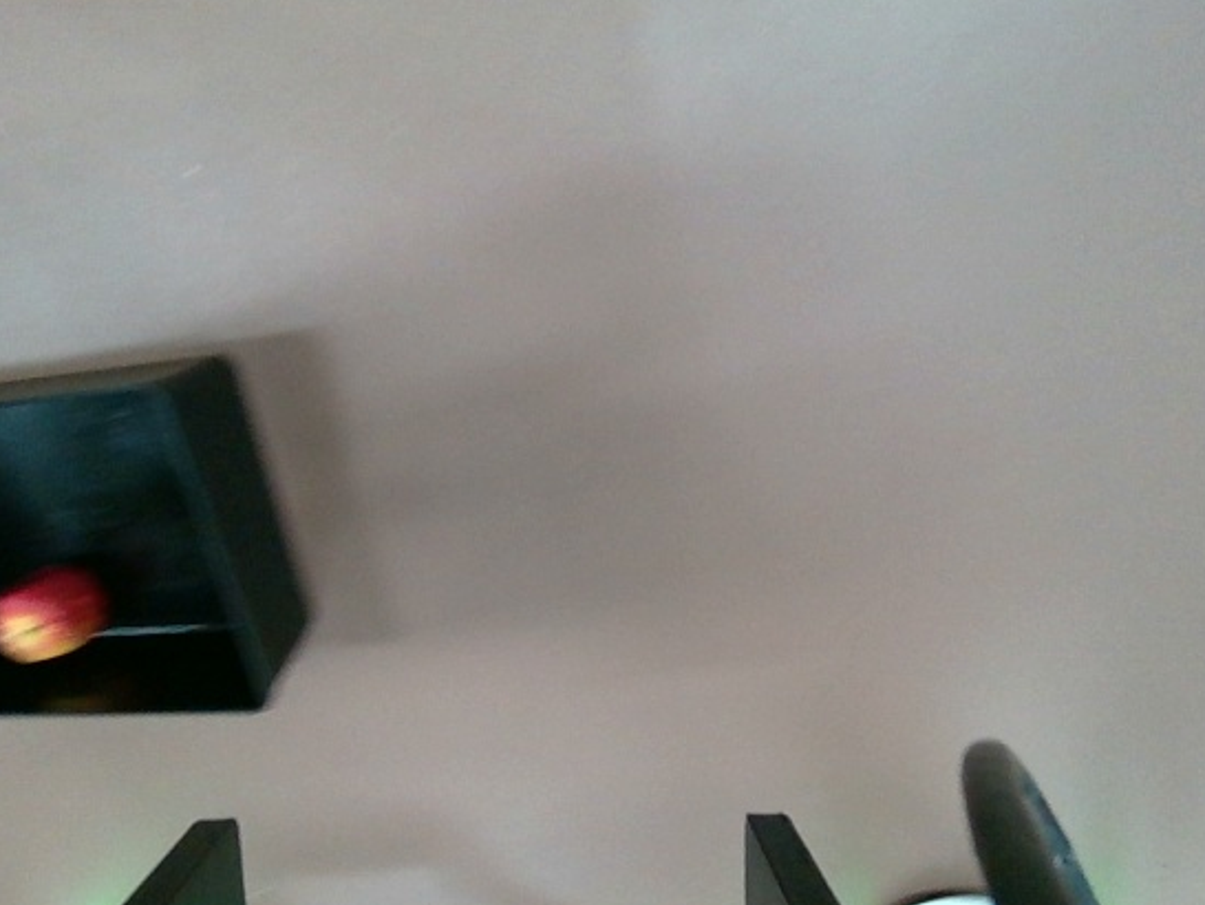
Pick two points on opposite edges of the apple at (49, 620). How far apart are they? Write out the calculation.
Real size ≈ 6.3 cm
Endpoints: (27, 580), (67, 651)
Apparent size = √((67 − 27)² + (651 − 580)²) = 81 px
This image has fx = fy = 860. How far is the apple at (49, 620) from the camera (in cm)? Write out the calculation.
Depth = focal length × real size ÷ apparent size = 860 × 6.3 ÷ 81 = 66.9 cm
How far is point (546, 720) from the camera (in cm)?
68.2
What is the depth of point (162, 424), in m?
0.608
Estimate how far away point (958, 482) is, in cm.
54.5
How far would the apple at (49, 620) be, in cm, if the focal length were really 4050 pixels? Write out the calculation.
Depth = focal length × real size ÷ apparent size = 4050 × 6.3 ÷ 81 = 315.0 cm
